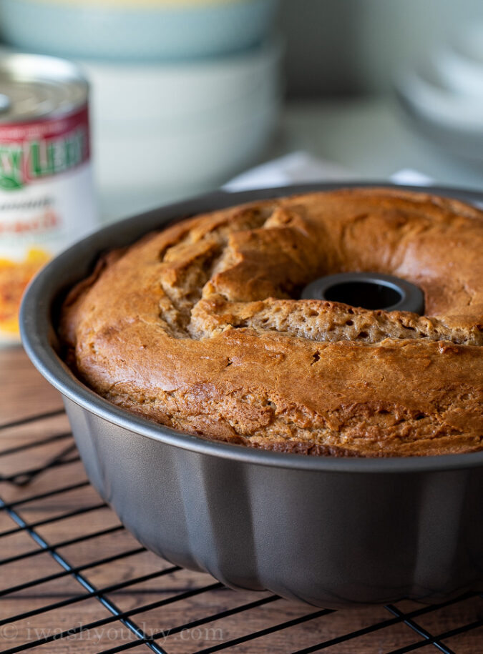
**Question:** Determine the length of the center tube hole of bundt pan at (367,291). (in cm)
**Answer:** It comes to about 5.3 centimeters.

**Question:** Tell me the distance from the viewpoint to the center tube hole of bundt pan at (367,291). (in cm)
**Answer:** The depth is 58.0 centimeters.

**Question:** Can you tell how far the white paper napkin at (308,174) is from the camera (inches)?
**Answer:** Approximately 33.4 inches.

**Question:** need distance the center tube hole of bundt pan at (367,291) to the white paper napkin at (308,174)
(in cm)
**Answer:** It's about 28.3 centimeters.

